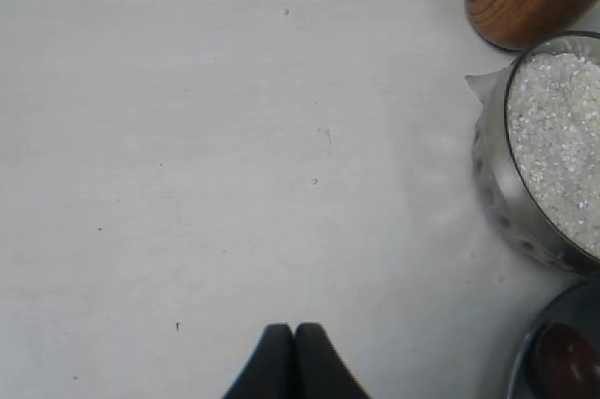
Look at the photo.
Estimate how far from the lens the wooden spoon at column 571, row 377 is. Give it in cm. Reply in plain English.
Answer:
From where the picture was taken, the wooden spoon at column 571, row 377 is about 28.4 cm away.
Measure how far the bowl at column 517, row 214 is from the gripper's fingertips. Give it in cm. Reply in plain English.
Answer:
The straight-line distance between the gripper tips and the bowl at column 517, row 214 is 19.4 cm.
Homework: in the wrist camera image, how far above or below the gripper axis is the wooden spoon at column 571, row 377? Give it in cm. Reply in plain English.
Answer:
The end-effector-frame vertical offset from the gripper line to the wooden spoon at column 571, row 377 comes out to 10.5 cm down.
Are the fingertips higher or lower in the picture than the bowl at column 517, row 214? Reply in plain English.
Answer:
In the picture, the fingertips appear lower than the bowl at column 517, row 214.
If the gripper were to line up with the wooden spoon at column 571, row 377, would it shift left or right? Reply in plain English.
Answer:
To reach the wooden spoon at column 571, row 377, the hand has to go right.
